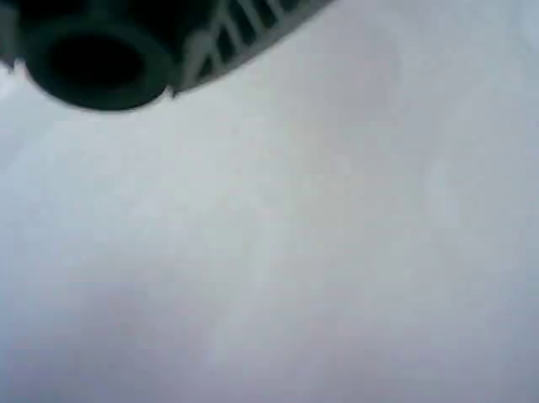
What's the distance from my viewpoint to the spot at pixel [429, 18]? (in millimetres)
157

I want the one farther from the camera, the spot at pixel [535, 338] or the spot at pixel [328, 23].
spot at pixel [535, 338]

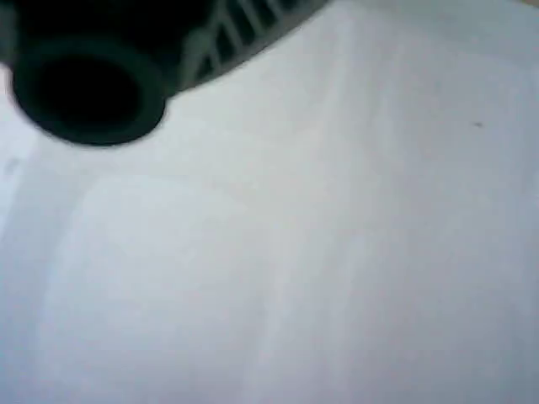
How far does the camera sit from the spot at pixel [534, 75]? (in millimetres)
202

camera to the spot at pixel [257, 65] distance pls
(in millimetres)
205

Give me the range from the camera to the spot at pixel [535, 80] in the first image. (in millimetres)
166

